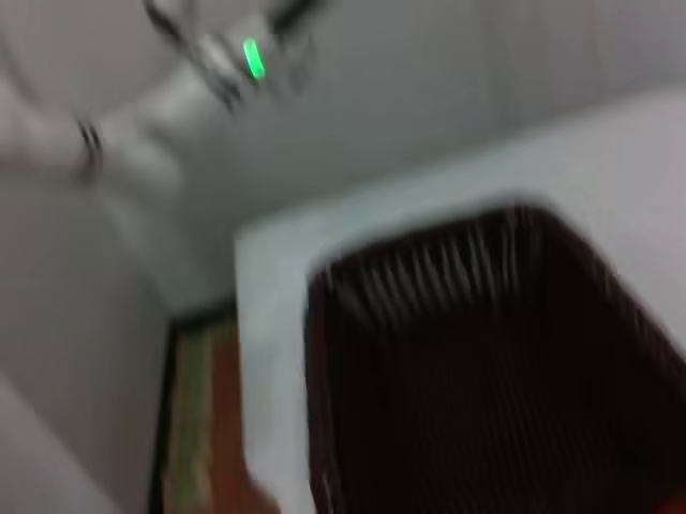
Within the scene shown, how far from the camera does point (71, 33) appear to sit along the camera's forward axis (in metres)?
1.113

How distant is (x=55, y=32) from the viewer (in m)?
1.110

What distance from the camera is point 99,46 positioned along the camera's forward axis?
1.127 metres

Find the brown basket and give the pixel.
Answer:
(482, 364)

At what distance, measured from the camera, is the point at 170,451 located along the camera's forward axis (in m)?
1.524

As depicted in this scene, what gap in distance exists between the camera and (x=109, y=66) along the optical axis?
1.148 metres

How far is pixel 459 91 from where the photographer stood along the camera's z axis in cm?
123.5

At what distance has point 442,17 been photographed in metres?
1.162
